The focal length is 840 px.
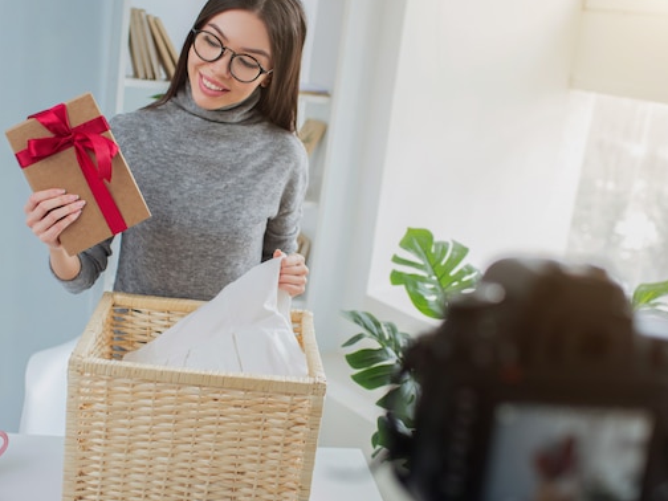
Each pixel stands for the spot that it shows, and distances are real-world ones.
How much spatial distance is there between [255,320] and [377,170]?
157 cm

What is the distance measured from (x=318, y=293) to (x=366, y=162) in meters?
0.46

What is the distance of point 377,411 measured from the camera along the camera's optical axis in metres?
2.45

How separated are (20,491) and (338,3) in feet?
5.83

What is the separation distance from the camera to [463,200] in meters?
2.67

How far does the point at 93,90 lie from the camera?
2.29 metres

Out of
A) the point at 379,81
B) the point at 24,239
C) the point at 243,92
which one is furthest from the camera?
the point at 379,81

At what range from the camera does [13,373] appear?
2276mm

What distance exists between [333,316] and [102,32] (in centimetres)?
116

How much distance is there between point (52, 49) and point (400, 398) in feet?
6.79

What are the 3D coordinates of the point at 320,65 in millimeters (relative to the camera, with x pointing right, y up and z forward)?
(-43, 567, 2569)

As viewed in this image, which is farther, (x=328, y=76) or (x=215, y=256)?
(x=328, y=76)

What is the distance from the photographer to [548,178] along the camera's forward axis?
2.81m

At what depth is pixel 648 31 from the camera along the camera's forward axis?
240cm

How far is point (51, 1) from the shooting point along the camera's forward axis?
6.92ft

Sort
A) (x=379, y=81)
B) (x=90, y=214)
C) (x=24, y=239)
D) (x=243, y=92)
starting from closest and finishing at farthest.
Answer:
(x=90, y=214) → (x=243, y=92) → (x=24, y=239) → (x=379, y=81)

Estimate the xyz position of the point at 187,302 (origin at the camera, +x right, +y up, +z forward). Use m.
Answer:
(-0.21, -0.08, 1.22)

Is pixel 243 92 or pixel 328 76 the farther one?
pixel 328 76

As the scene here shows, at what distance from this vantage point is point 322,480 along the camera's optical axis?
1.35 m

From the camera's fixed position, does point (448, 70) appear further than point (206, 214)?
Yes

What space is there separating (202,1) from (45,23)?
497 millimetres

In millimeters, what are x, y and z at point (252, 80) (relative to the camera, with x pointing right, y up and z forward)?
(-127, 266, 1306)

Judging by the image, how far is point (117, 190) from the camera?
107 cm
